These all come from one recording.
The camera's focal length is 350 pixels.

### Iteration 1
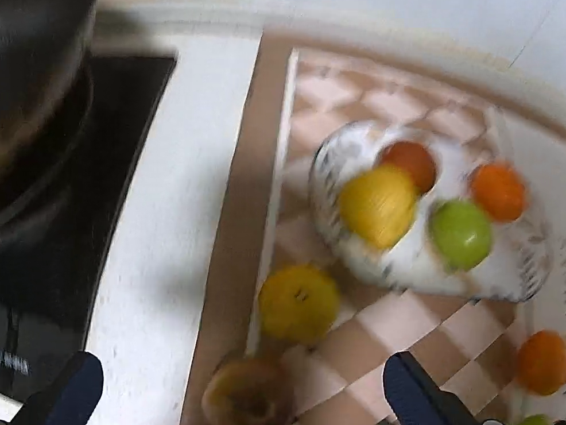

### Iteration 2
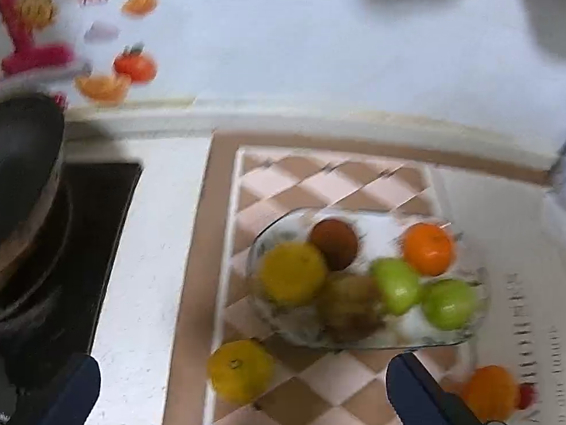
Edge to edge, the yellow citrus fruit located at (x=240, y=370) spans 0.059 m.
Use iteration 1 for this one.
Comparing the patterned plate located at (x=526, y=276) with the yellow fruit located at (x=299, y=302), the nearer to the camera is the yellow fruit.
